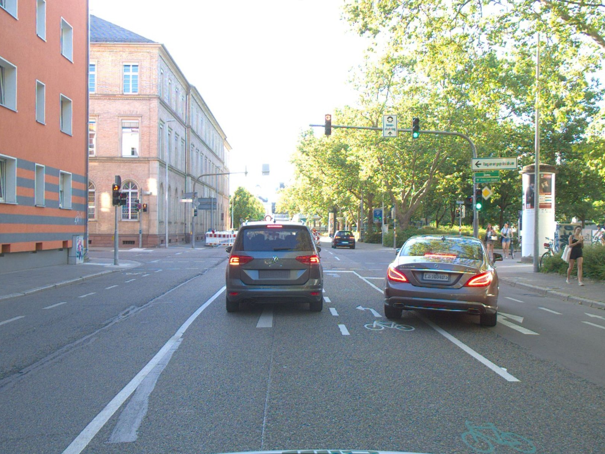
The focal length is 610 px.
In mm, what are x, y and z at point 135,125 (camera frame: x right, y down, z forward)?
(-11711, -6839, 42851)

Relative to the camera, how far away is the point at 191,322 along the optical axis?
32.7 ft

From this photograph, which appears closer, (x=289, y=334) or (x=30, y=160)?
(x=289, y=334)

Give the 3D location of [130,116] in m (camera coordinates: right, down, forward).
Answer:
(-12.07, -7.36, 42.66)

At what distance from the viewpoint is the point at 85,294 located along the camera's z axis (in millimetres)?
14561

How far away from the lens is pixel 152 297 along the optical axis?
13.9 m

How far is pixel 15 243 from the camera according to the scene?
62.0ft

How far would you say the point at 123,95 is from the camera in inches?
1683

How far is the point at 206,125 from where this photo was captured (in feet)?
221

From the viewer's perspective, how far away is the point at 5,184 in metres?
19.1

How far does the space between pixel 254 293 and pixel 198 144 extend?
5214 centimetres

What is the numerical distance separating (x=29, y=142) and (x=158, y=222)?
23.0m

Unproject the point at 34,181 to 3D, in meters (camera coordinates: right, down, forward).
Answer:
(-8.99, -1.45, 20.45)

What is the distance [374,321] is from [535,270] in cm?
1321

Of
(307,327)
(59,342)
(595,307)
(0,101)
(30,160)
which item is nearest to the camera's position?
(59,342)

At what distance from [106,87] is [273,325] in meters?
37.2

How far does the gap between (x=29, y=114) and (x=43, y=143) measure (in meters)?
1.36

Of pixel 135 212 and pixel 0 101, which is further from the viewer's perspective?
pixel 135 212

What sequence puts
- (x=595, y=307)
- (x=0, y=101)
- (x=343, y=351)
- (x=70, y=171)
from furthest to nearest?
(x=70, y=171) → (x=0, y=101) → (x=595, y=307) → (x=343, y=351)

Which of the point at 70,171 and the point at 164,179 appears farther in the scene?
the point at 164,179

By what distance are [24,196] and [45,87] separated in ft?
13.4

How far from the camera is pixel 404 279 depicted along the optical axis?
960cm

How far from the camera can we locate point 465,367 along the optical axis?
688cm
